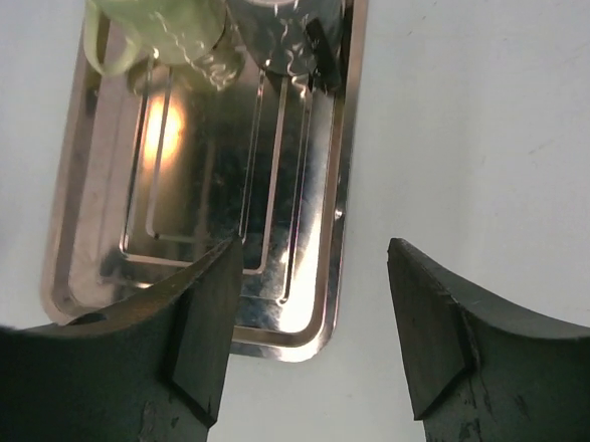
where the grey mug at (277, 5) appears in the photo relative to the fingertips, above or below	Above.
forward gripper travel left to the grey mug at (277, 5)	7.2 inches.
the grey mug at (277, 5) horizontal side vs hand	Left.
